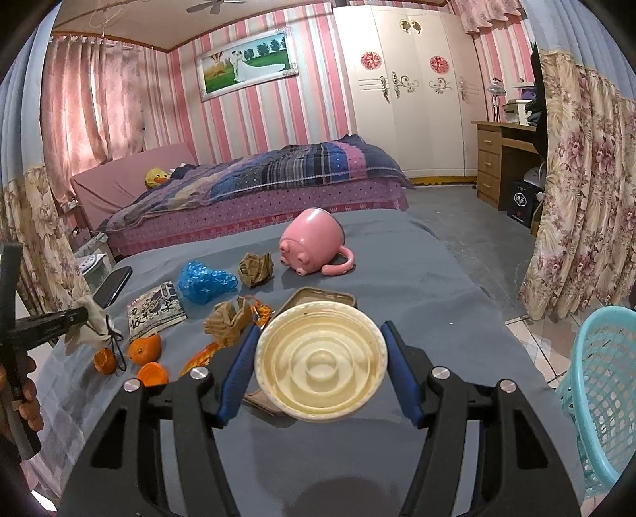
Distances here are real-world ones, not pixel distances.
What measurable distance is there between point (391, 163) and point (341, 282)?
1.023m

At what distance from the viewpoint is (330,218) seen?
1.072ft

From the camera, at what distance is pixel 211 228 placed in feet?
4.217

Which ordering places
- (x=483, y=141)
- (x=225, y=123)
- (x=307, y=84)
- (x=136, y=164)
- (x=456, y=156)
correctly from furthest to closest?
1. (x=225, y=123)
2. (x=307, y=84)
3. (x=456, y=156)
4. (x=136, y=164)
5. (x=483, y=141)

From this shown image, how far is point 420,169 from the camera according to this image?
2354mm

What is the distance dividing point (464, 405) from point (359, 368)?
2.07 inches

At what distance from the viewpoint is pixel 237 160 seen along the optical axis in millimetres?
2578

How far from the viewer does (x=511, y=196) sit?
1.439 m

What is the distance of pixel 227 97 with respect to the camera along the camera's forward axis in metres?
2.527

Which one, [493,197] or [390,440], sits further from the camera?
[493,197]

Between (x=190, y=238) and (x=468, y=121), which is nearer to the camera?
(x=190, y=238)

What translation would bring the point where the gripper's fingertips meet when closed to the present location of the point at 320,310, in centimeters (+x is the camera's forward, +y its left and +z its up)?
(-1.6, 0.0, 1.3)

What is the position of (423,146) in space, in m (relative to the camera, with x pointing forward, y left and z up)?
(2.222, -1.118, 1.213)

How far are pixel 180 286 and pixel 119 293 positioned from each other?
222 millimetres

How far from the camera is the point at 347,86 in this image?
2.453 meters

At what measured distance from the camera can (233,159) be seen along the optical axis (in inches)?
117.21

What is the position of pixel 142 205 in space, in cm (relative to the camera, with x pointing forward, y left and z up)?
(139.0, 126.4, 39.9)

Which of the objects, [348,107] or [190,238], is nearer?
[190,238]

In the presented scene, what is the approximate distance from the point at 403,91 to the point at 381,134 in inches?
21.97

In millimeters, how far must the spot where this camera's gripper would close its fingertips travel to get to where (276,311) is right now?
157

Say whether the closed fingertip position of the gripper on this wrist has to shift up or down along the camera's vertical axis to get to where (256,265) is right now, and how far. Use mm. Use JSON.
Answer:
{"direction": "up", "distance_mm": 31}

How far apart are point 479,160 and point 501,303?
5.196 feet

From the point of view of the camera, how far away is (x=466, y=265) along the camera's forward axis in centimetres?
109.7

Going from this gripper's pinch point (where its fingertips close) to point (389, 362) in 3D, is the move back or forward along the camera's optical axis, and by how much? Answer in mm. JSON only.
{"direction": "back", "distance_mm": 35}

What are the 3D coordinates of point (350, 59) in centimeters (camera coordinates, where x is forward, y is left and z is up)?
(182.3, -32.4, 202.0)

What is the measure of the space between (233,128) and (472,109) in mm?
2948

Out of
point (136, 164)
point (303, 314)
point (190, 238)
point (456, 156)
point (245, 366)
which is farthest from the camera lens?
point (456, 156)
